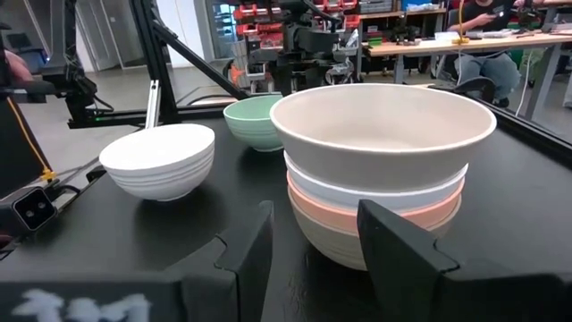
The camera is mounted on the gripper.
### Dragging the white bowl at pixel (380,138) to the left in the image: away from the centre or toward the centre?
toward the centre

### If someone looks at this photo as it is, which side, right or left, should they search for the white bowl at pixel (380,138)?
right

